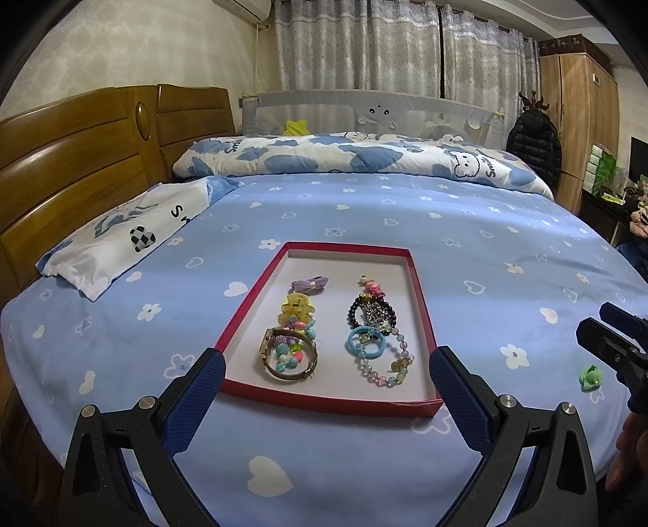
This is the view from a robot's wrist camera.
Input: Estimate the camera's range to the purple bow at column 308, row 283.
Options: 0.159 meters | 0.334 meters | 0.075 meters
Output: 0.334 meters
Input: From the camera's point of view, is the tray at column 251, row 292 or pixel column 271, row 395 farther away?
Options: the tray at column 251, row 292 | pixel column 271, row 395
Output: the tray at column 251, row 292
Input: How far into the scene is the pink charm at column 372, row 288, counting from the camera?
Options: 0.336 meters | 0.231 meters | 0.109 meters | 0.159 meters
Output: 0.336 meters
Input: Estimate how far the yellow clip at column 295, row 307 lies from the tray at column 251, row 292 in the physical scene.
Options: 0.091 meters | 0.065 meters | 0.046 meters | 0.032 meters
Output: 0.065 meters
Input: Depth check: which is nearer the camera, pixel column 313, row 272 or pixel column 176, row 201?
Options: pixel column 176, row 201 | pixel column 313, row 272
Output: pixel column 313, row 272
